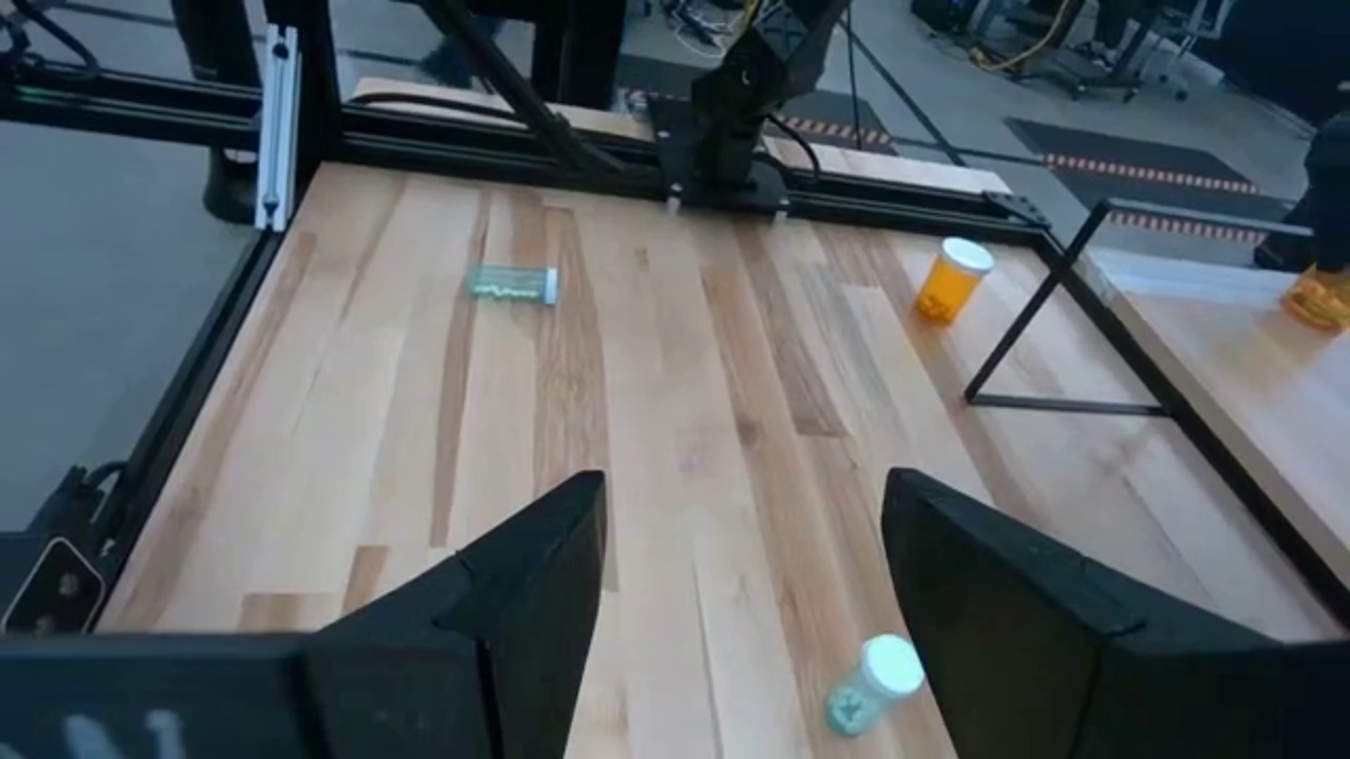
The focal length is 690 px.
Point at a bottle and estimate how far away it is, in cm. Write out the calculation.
Position in the image: (503, 283)
Edges: (468, 283), (557, 287)
Apparent span = sqrt((557 - 468)^2 + (287 - 283)^2) = 89 px
Actual span: about 6.6 cm
Distance from the camera = focal length * actual span / apparent span = 690 * 6.6 / 89 = 51.2 cm
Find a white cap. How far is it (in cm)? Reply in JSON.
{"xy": [893, 667], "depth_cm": 29.7}
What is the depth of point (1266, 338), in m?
0.404
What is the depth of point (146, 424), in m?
0.369
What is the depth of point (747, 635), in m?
0.359
